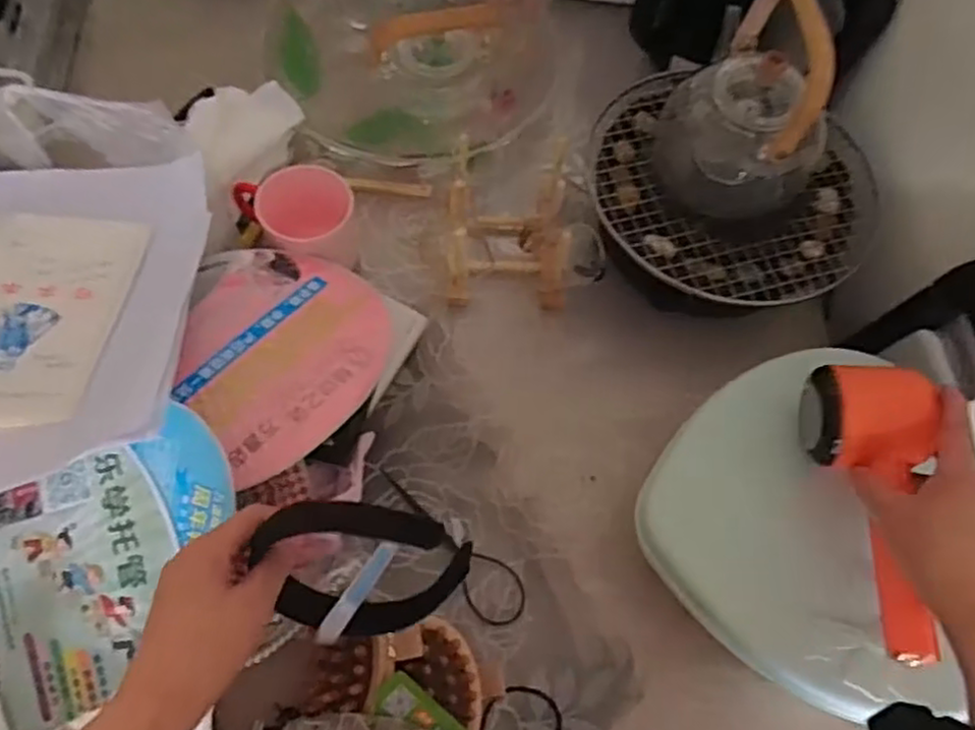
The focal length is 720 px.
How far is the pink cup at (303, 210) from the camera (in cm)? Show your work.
Edges: (232, 190), (356, 223)
Actual size ~ 11.7 cm
Size in pixels = sqrt((356 - 232)**2 + (223 - 190)**2) = 128 px
Depth = focal length * actual size / size in pixels = 720 * 11.7 / 128 = 65.8 cm
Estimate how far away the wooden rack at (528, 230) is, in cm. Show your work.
Edges: (558, 138), (558, 309)
Actual size ~ 16.3 cm
Size in pixels = 309 - 138 = 171 px
Depth = focal length * actual size / size in pixels = 720 * 16.3 / 171 = 68.6 cm
